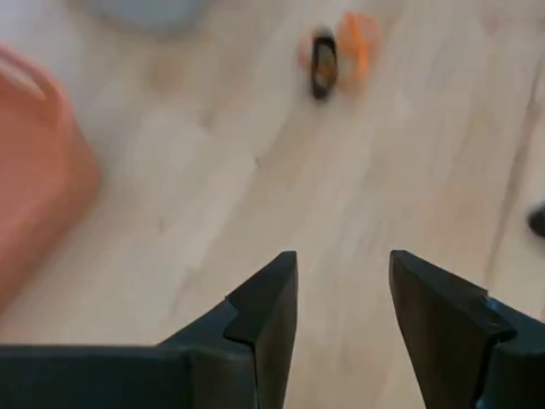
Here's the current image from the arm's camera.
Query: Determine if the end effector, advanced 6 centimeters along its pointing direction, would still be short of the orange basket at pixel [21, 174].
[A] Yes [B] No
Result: [A]
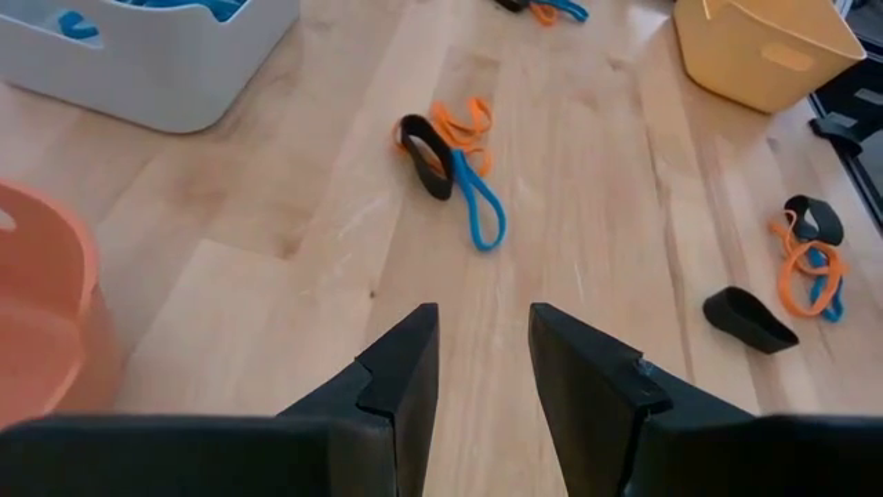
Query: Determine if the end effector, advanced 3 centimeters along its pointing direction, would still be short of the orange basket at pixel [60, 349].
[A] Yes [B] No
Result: [A]
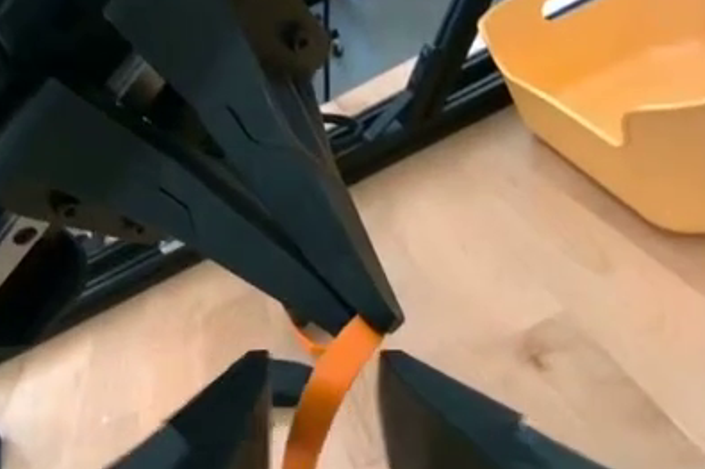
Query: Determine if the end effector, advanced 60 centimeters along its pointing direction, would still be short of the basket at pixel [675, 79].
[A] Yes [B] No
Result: [B]
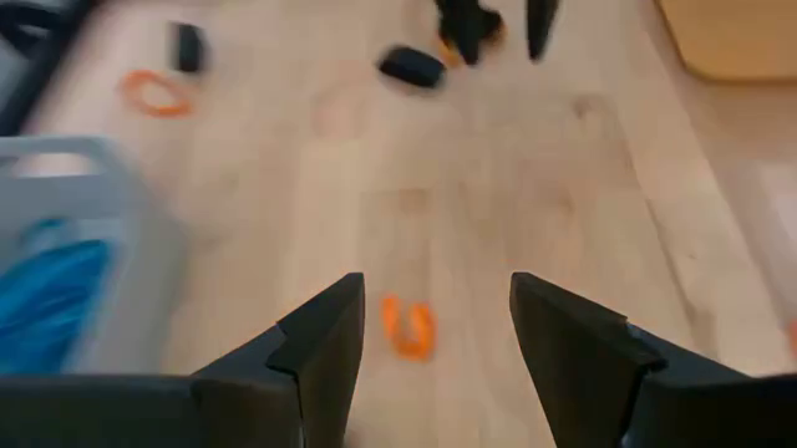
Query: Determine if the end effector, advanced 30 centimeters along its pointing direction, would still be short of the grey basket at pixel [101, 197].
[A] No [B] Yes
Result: [A]
